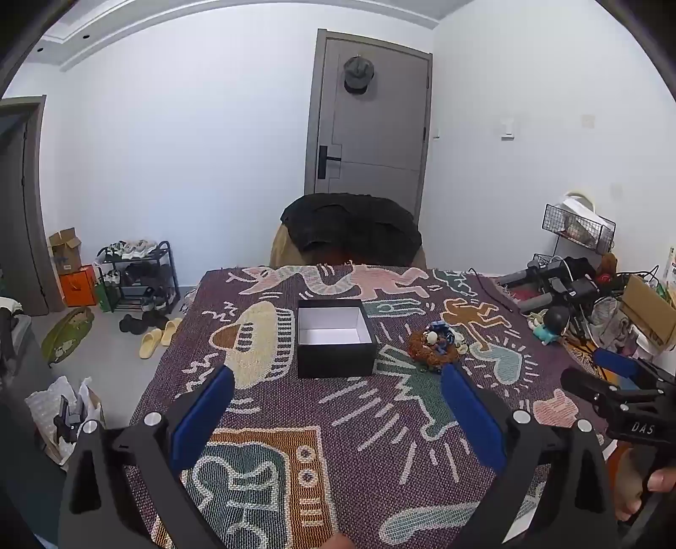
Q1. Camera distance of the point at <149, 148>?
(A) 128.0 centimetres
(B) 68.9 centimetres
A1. A

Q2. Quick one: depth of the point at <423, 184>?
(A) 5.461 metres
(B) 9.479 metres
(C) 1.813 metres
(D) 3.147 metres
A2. C

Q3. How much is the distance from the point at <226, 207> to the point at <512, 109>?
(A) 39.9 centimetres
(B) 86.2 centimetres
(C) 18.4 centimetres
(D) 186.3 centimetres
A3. D

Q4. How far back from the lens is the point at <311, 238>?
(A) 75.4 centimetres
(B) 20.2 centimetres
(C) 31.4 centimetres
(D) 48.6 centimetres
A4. A

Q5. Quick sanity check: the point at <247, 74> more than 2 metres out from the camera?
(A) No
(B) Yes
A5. A

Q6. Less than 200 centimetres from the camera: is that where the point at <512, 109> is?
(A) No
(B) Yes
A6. B

